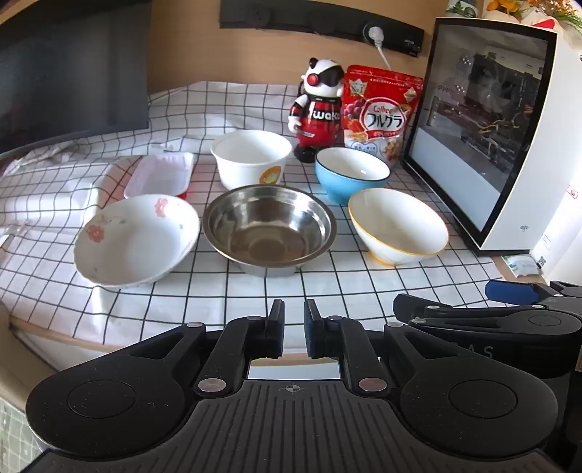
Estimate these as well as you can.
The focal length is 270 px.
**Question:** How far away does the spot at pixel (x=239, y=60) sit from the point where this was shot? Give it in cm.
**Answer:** 53.3 cm, roughly.

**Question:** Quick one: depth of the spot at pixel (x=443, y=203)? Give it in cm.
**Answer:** That's 55.1 cm.

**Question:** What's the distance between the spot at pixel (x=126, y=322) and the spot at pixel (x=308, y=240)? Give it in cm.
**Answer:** Roughly 26.5 cm in a straight line.

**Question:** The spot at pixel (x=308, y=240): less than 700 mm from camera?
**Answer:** Yes.

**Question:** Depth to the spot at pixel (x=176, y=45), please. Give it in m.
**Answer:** It's 0.479 m away.

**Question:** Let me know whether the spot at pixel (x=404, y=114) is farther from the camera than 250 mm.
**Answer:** Yes.

